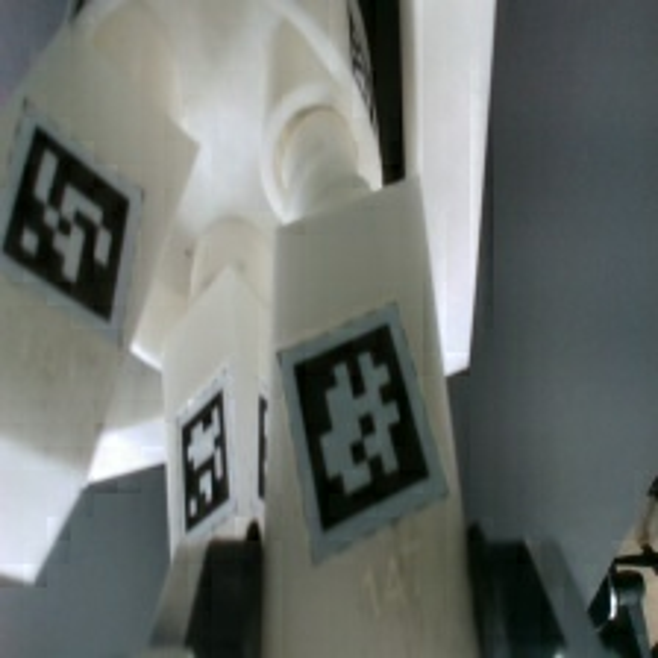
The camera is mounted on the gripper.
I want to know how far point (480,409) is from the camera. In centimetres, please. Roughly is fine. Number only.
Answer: 27
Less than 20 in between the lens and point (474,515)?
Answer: Yes
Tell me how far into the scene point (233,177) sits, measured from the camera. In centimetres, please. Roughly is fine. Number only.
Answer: 16
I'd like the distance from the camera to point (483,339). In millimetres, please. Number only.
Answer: 235
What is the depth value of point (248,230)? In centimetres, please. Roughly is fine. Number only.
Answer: 17
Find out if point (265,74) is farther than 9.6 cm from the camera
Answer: Yes
